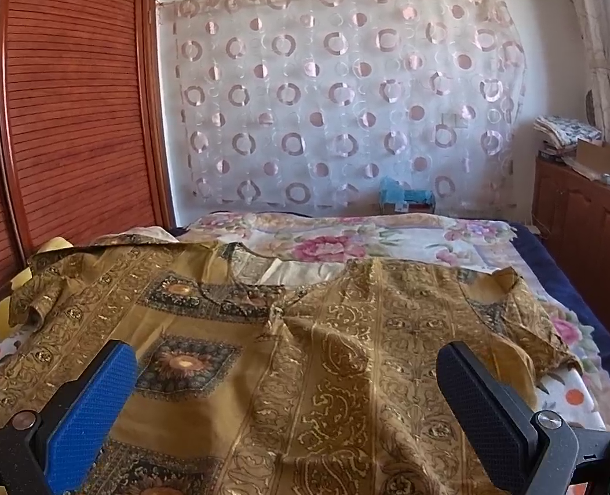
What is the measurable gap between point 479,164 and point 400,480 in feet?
7.106

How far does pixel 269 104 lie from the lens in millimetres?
2108

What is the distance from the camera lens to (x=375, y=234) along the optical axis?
1479mm

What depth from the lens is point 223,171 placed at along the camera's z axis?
232.3 centimetres

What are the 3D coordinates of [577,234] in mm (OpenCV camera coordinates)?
(1393, -55, 1460)

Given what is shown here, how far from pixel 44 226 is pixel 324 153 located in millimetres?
1689

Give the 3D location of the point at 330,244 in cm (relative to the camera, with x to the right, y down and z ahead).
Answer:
(10.0, -1.3, 142.2)

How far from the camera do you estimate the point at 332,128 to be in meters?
2.119

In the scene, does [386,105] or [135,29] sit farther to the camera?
[386,105]

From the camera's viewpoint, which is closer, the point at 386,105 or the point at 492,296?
the point at 492,296

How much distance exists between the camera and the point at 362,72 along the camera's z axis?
76.66 inches

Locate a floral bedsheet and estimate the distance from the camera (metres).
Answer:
[347, 241], 1.436 metres

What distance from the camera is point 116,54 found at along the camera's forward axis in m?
1.046

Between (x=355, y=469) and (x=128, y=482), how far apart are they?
0.145 metres

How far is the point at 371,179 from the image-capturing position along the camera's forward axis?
7.220ft

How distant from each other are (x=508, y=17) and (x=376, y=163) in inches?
51.67

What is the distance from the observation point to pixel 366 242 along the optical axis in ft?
4.624

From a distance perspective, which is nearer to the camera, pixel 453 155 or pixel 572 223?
pixel 572 223
